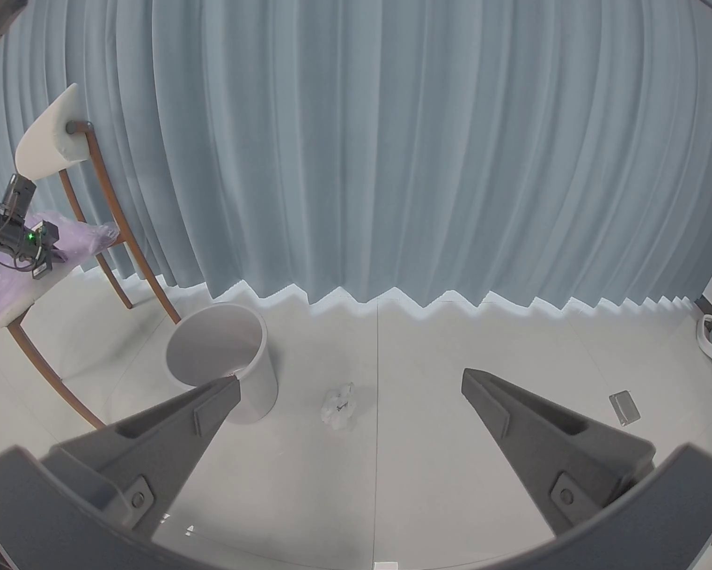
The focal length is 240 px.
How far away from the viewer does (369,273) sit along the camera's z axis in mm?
755

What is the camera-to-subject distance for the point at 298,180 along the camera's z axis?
1.838ft

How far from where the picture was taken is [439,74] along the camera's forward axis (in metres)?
0.417

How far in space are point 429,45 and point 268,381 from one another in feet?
2.800

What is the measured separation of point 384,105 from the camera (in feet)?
1.481

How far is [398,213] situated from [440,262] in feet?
0.639

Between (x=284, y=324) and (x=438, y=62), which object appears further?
(x=284, y=324)

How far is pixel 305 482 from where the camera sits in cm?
43.4

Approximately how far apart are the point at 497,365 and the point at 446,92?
736 mm

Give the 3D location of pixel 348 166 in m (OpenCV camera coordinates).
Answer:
(-0.019, -0.310, 0.589)

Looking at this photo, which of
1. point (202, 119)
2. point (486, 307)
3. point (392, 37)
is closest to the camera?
point (392, 37)

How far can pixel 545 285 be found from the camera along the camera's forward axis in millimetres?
741

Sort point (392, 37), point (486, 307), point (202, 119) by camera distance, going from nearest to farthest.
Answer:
point (392, 37), point (202, 119), point (486, 307)

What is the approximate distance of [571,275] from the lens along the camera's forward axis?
27.07 inches

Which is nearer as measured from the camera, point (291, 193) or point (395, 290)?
point (291, 193)

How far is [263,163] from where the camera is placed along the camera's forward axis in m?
0.604

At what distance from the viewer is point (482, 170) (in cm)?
53.6

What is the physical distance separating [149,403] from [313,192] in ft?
2.491

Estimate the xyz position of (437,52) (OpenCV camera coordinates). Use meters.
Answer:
(0.192, -0.521, 0.388)

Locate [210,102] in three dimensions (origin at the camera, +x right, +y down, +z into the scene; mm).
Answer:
(-406, -497, 494)

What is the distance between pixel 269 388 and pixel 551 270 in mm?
931

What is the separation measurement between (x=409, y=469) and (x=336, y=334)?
0.424 m

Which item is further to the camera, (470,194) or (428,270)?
(428,270)
